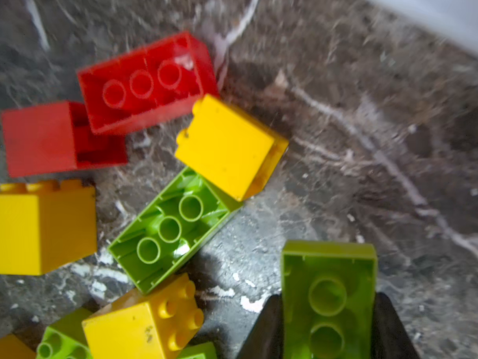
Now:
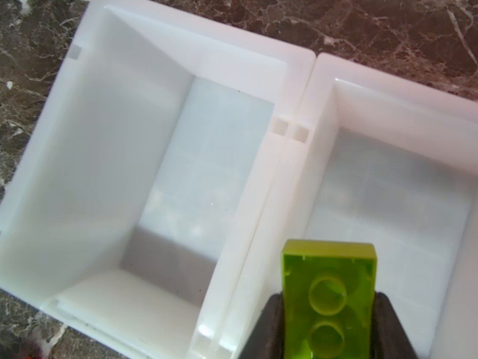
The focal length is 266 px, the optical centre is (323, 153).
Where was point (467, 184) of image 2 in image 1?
out of view
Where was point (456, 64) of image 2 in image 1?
out of view
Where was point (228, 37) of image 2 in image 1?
out of view
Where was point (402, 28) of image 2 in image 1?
out of view
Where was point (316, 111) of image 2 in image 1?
out of view
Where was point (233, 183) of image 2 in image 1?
out of view
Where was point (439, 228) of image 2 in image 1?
out of view
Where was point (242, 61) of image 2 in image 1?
out of view
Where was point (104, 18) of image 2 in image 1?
out of view
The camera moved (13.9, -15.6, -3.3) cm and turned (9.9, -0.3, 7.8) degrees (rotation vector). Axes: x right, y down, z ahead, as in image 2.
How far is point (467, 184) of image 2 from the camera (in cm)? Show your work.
Match in image 1: out of view, so can't triangulate
Depth ~ 17.6 cm
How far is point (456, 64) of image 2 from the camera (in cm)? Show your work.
Match in image 1: out of view, so can't triangulate
Depth ~ 18.8 cm
